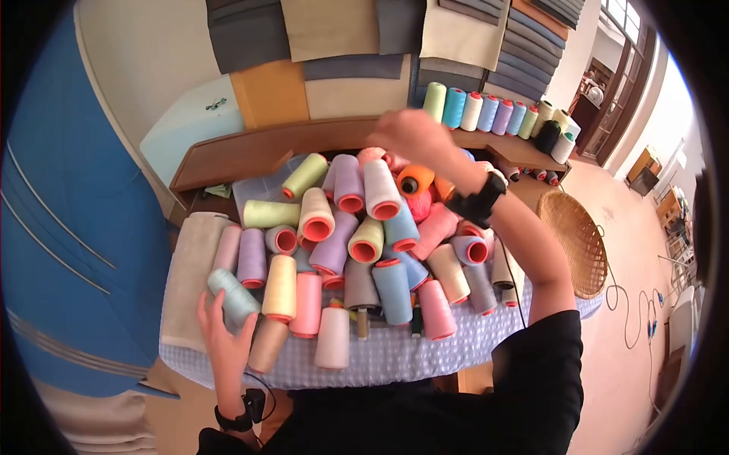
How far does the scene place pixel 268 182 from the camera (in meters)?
0.517

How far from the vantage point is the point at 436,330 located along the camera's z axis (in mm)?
351

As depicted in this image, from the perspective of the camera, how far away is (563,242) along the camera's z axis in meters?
0.463

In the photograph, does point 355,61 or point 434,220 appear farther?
point 355,61

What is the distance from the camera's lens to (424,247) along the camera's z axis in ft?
1.311

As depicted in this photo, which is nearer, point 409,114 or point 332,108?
point 409,114

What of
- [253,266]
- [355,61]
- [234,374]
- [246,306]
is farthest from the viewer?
[355,61]

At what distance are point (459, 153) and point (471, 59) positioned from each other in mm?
398

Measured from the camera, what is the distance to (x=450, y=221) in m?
0.392

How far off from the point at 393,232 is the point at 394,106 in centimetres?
38.7

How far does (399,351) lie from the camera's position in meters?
0.366

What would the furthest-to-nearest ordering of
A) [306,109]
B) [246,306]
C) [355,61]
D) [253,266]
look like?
[306,109] > [355,61] > [253,266] > [246,306]

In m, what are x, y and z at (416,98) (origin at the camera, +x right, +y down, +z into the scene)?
(0.162, -0.339, 0.533)

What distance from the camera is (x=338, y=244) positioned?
0.368 metres

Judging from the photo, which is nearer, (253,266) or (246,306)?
(246,306)

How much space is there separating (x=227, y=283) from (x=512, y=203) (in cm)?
42.0

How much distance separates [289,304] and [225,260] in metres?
0.156

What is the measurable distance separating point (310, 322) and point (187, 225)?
0.342 meters

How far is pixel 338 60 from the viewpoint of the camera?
0.434m

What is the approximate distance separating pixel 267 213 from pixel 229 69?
40.0 cm

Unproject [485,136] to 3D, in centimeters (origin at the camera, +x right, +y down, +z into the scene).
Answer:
(36.3, -25.2, 54.3)

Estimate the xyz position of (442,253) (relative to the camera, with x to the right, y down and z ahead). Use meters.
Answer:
(0.159, 0.048, 0.402)

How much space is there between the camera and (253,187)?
515mm
